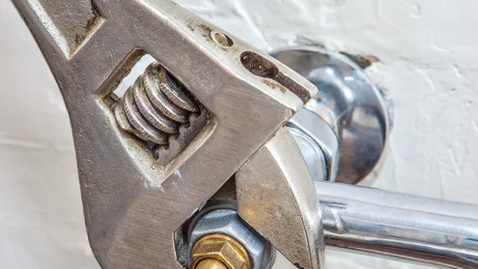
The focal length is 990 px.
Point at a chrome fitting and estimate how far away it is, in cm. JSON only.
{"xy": [240, 235], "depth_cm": 30.5}
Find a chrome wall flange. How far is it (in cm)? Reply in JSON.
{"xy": [343, 107], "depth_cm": 39.0}
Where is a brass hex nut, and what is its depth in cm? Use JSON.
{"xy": [224, 256], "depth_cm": 30.0}
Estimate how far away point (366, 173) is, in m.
0.402
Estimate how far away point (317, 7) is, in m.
0.383
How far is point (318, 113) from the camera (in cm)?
38.2
